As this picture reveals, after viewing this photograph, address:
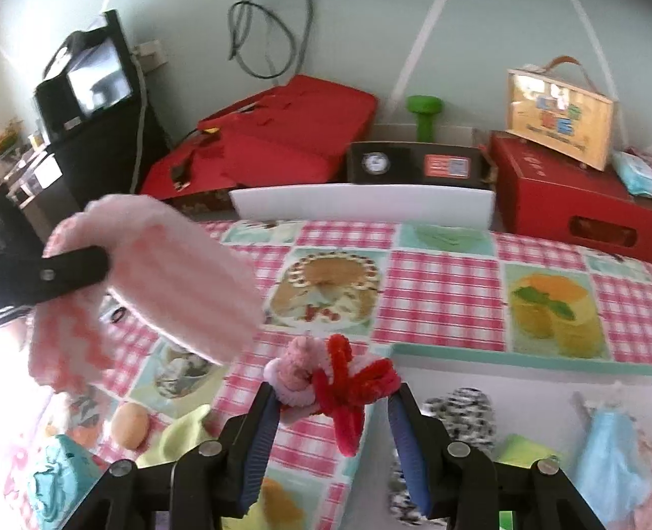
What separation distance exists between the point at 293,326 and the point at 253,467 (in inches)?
9.18

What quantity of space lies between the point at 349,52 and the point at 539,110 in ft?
1.29

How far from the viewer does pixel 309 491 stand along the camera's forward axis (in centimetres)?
17.8

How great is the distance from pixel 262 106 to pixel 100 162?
416 millimetres

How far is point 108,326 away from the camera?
1.176 feet

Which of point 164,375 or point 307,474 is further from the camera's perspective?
point 164,375

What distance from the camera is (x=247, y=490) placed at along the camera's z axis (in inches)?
2.38

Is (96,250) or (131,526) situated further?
(96,250)

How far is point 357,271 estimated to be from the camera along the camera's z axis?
339mm

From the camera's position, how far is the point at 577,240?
0.36 m

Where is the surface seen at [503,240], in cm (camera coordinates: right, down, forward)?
(21.3, -3.6, 33.2)

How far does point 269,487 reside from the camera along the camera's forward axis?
183 millimetres

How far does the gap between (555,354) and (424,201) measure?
0.26 meters

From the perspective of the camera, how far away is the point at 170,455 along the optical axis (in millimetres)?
204

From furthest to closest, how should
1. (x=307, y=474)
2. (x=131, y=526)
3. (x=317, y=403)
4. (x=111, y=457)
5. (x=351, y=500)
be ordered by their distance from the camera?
(x=111, y=457) → (x=307, y=474) → (x=351, y=500) → (x=317, y=403) → (x=131, y=526)

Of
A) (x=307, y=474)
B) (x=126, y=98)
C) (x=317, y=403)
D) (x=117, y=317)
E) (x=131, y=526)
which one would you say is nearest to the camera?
(x=131, y=526)

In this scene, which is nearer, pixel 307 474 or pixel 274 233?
pixel 307 474

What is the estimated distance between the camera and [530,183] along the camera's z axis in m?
0.37

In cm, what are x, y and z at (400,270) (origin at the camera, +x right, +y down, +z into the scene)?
(8.0, 0.5, 32.6)

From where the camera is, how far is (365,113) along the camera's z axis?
1.689 feet

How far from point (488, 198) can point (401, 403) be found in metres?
0.36

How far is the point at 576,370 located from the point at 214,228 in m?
0.50

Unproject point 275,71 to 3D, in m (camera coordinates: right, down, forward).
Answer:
(-0.115, -0.454, 0.614)
